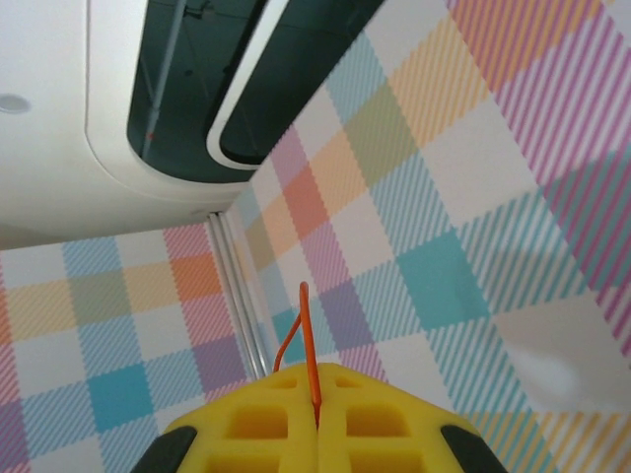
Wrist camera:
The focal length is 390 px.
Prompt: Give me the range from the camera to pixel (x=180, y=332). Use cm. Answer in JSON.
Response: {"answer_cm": 72.0}

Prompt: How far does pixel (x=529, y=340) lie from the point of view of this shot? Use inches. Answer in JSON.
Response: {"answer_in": 12.9}

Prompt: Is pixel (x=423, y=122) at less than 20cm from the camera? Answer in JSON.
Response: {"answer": false}

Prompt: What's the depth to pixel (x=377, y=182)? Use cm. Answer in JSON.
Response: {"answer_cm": 44.9}

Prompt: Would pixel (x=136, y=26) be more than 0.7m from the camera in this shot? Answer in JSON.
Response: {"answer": true}

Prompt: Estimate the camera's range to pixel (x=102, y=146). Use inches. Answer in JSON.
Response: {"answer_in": 85.1}

